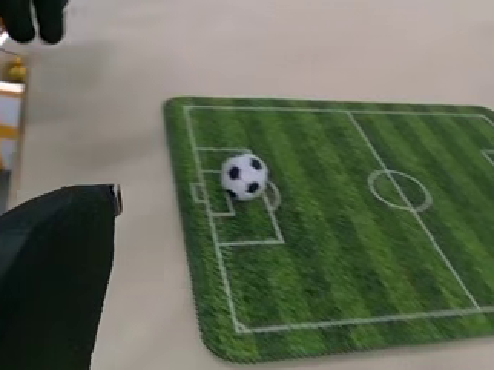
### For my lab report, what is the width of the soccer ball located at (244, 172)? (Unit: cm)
2.3

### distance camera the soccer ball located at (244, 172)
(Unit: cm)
29.6

